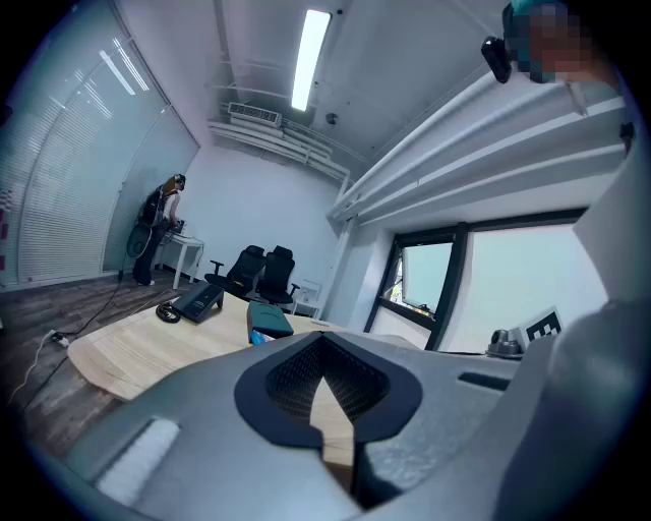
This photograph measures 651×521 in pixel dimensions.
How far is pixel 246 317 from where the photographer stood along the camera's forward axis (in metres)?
0.622

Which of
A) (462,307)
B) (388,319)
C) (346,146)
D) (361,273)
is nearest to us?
(462,307)

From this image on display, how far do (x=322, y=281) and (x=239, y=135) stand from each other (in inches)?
121.51

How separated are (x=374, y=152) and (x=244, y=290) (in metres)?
3.108

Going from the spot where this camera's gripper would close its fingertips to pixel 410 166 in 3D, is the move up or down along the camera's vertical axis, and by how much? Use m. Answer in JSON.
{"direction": "up", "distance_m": 0.798}

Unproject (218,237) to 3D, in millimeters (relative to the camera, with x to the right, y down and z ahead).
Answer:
(-1855, -351, 2381)

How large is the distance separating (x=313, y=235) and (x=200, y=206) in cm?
216.6

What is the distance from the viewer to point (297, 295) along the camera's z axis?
2.556 m

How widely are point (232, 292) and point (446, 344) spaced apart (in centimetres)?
230.1

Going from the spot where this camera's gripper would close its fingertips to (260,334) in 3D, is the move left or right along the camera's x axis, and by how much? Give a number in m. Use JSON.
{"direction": "left", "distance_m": 0.201}

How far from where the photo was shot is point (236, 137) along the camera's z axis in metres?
2.129

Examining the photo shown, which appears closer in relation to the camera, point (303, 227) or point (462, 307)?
point (462, 307)

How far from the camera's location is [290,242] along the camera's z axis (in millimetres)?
2730

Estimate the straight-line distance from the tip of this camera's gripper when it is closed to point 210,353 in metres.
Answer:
0.446

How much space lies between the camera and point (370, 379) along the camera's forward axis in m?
0.063

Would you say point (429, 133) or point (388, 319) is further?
point (388, 319)

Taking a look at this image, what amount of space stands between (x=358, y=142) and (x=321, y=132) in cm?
67.7

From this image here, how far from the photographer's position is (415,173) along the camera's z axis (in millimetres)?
1067

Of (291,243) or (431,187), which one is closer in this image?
(431,187)

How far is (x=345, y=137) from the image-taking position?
2.291m

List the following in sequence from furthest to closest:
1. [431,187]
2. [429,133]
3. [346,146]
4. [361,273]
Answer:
1. [346,146]
2. [361,273]
3. [431,187]
4. [429,133]

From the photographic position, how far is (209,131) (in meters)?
2.014

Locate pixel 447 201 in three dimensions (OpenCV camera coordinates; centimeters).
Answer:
(103.1, -46.8, 105.2)

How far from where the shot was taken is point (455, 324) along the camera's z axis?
0.955 metres

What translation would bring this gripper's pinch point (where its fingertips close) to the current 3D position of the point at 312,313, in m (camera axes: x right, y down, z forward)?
(-0.223, 1.015, 2.702)

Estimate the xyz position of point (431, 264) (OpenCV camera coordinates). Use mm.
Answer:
(1203, 72, 1519)

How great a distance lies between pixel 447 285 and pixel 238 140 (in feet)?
13.145
